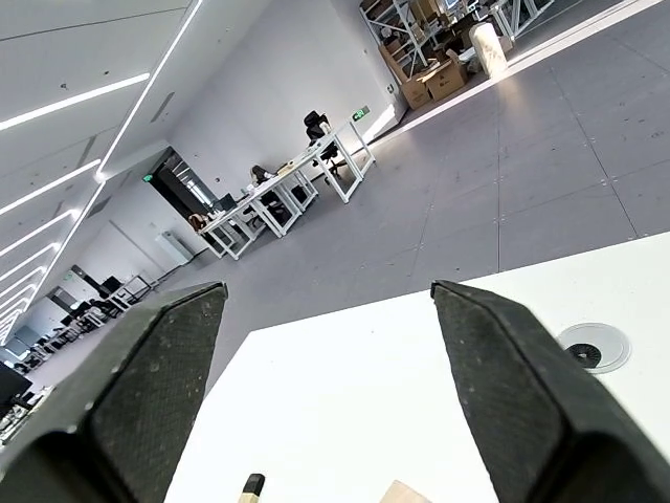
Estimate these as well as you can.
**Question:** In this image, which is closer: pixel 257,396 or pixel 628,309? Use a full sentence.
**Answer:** In this photo, of pixel 257,396 and pixel 628,309, the one closer to the camera is pixel 628,309.

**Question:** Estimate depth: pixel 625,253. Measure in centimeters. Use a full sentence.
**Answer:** From where the picture was taken, pixel 625,253 is about 33.7 cm away.

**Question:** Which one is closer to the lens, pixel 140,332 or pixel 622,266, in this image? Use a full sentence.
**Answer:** Comparing how far pixel 140,332 and pixel 622,266 are from the camera, the nearer is pixel 140,332.

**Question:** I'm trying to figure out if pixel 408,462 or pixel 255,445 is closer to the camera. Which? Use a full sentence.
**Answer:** When pixel 408,462 and pixel 255,445 are compared by distance to the camera, the closer is pixel 408,462.

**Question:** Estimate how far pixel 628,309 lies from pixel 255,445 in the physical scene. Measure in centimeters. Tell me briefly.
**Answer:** The estimated distance from pixel 628,309 to pixel 255,445 is 48.8 cm.

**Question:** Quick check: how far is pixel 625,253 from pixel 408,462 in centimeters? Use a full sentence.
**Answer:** A straight line from pixel 625,253 to pixel 408,462 would be 31.6 cm long.

